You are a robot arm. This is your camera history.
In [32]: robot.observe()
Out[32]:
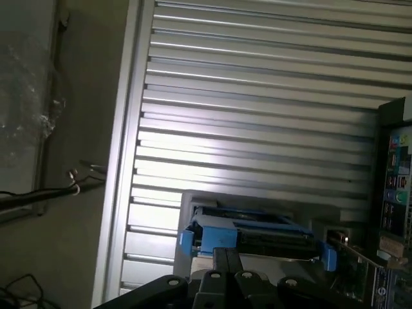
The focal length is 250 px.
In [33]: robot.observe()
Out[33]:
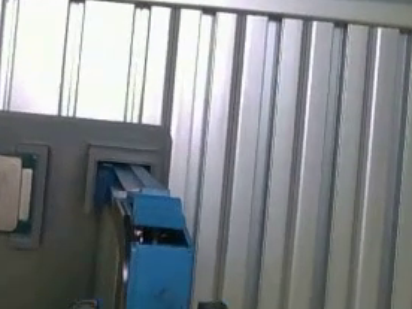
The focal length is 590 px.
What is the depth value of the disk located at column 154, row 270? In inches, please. The disk located at column 154, row 270 sits 7.5 in from the camera.
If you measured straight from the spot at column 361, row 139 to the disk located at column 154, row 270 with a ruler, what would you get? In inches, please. Between the spot at column 361, row 139 and the disk located at column 154, row 270, the distance is 8.5 in.
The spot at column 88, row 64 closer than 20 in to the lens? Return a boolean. True
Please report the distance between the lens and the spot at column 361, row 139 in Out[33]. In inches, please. The depth of the spot at column 361, row 139 in Out[33] is 14.7 in.
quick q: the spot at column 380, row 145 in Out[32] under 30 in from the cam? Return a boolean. True
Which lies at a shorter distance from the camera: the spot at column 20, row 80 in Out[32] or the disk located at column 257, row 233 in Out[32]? Between the spot at column 20, row 80 in Out[32] and the disk located at column 257, row 233 in Out[32], the lens is nearest to the disk located at column 257, row 233 in Out[32].
